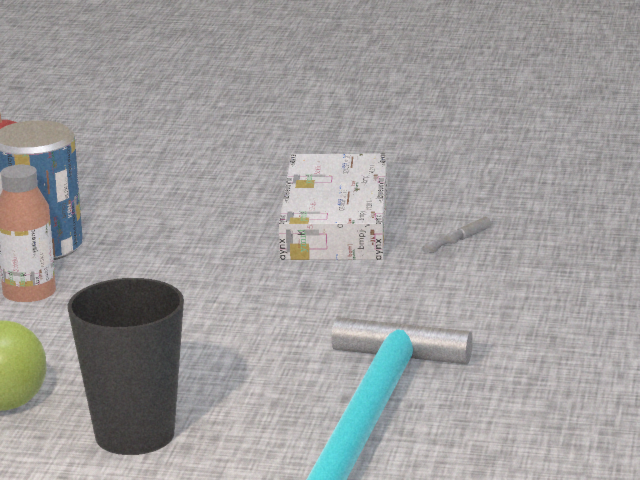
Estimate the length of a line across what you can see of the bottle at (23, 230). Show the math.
Actual size ≈ 11.8 cm
Endpoints: (19, 165), (29, 301)
Size in the image = sqrt((29 - 19)^2 + (301 - 165)^2) = 136 px
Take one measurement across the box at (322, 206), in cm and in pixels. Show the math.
Actual size ≈ 9.2 cm
Endpoints: (282, 206), (385, 206)
Size in the image = 385 - 282 = 103 px
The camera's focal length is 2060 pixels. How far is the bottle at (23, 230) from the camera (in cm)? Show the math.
Distance from the camera = focal length * actual size / size in the image = 2060 * 11.8 / 136 = 178.7 cm
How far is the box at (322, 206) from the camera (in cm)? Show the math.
Distance from the camera = focal length * actual size / size in the image = 2060 * 9.2 / 103 = 184.0 cm
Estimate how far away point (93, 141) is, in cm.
210.2
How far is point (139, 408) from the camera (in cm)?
150.5
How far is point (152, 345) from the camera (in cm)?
148.3
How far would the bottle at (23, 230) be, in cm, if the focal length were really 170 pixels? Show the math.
Distance from the camera = focal length * actual size / size in the image = 170 * 11.8 / 136 = 14.8 cm
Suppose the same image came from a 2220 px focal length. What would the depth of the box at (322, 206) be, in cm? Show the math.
Distance from the camera = focal length * actual size / size in the image = 2220 * 9.2 / 103 = 198.3 cm
